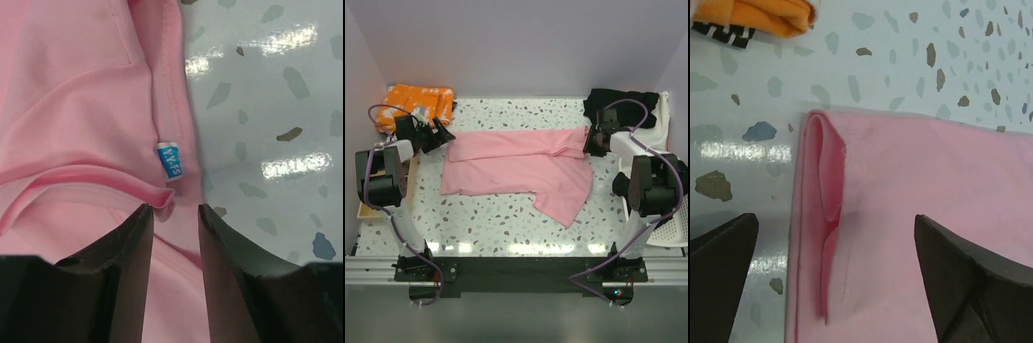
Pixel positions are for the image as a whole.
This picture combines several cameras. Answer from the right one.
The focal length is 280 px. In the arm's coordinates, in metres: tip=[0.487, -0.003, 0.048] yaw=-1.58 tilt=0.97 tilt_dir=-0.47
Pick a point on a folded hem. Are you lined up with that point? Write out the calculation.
Folded hem: at (825, 185)
Going straight down, the gripper lands at: (806, 211)
Offset right in the image ≈ 0.013 m
Offset up in the image ≈ 0.016 m
Image right, in the arm's axes = (cos(yaw), sin(yaw)) = (cos(-1.58), sin(-1.58)) = (-0.009, -1.000)
Image up, in the arm's axes = (-sin(yaw), cos(yaw)) = (1.000, -0.009)
Move = offset right · image right + offset up · image up = 0.013 · (-0.009, -1.000) + 0.016 · (1.000, -0.009) = (0.016, -0.013) m
New position = tip + move = (0.487, -0.003) + (0.016, -0.013) = (0.503, -0.016) m
Length of the move = √(0.016² + (-0.013)²) = 0.021 m
Lined up (within 0.02 m)? 0.021 ≥ 0.02, so no
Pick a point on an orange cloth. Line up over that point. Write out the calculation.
Orange cloth: at (753, 15)
Going straight down, the gripper lands at: (806, 211)
Offset right in the image ≈ -0.039 m
Offset up in the image ≈ 0.103 m
Image right, in the arm's axes = (cos(yaw), sin(yaw)) = (cos(-1.58), sin(-1.58)) = (-0.009, -1.000)
Image up, in the arm's axes = (-sin(yaw), cos(yaw)) = (1.000, -0.009)
Move = offset right · image right + offset up · image up = -0.039 · (-0.009, -1.000) + 0.103 · (1.000, -0.009) = (0.103, 0.038) m
New position = tip + move = (0.487, -0.003) + (0.103, 0.038) = (0.590, 0.035) m
Length of the move = √(0.103² + 0.038²) = 0.110 m
Lined up before the move (within 0.02 m)? 0.110 ≥ 0.02, so no
